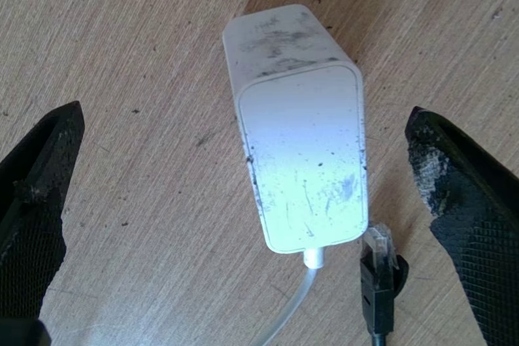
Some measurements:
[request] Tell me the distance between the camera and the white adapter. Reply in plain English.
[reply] The camera is 10 cm from the white adapter.
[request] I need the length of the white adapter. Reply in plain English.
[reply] It's about 7 cm long.
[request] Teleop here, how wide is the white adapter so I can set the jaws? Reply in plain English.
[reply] About 3 cm, judging by the image.
